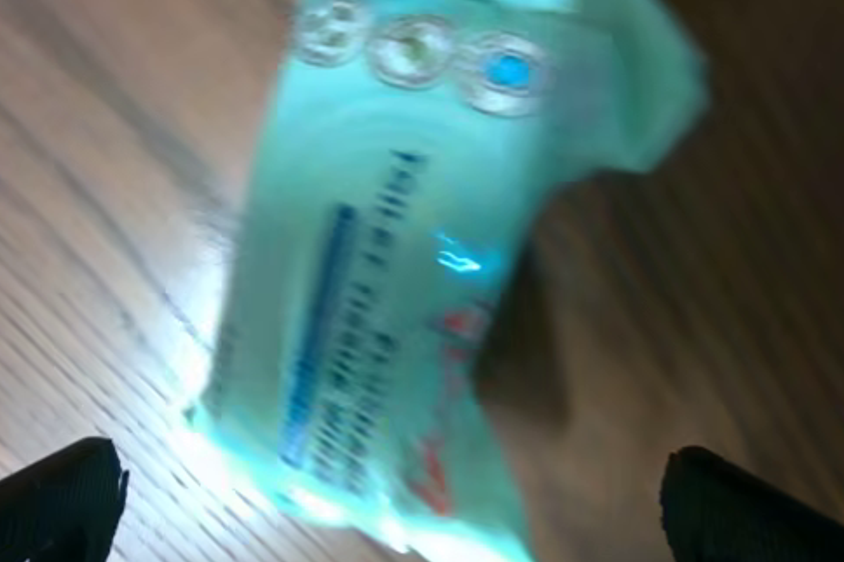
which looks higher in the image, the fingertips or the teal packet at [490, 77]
the teal packet at [490, 77]
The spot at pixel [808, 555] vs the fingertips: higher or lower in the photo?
lower
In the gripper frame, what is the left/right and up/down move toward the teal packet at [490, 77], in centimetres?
right by 1.5 / up by 6.1
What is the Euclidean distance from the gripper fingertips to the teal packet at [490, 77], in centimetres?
6.6
